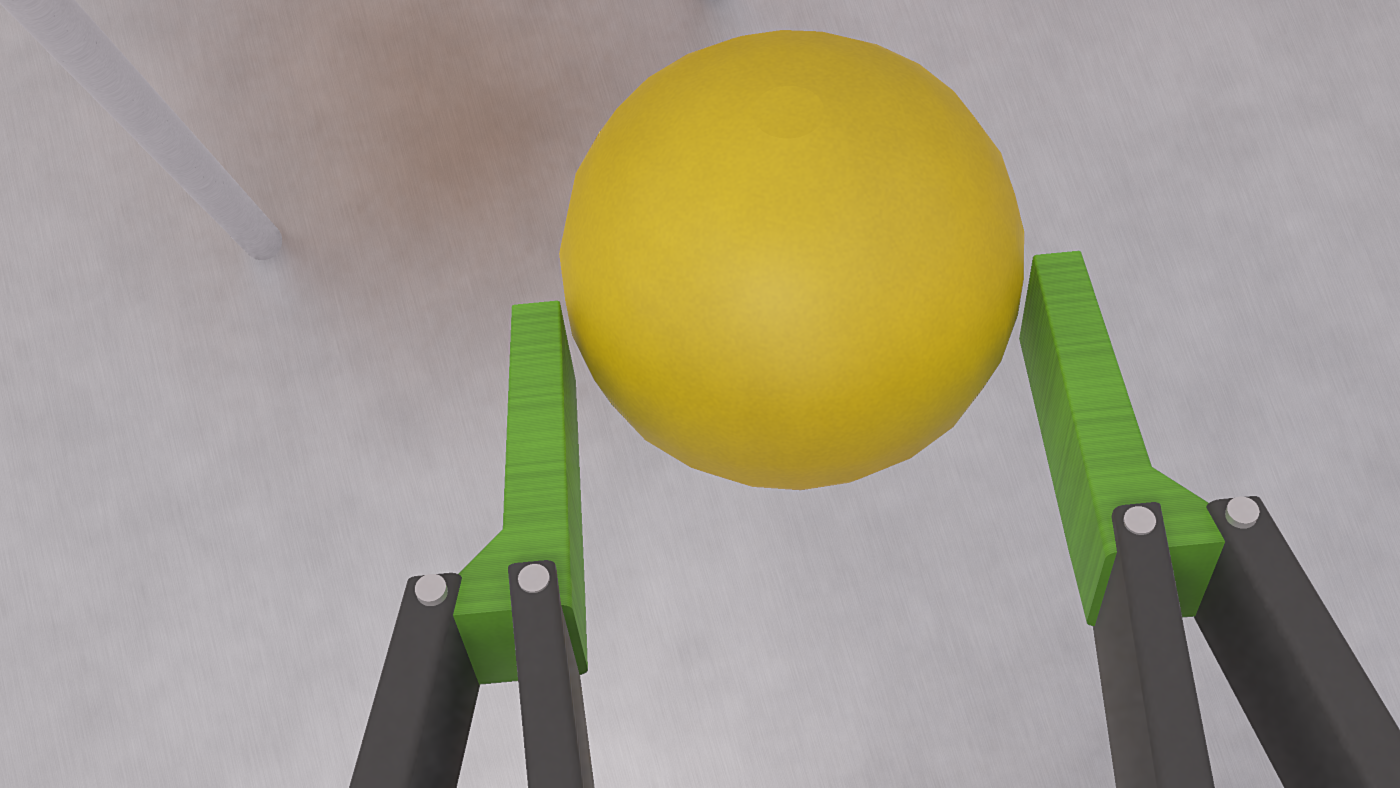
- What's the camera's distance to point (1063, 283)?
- Approx. 27.4 centimetres.
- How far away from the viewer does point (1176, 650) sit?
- Approx. 23.3 centimetres.
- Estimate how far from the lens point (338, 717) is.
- Approx. 114.7 centimetres.
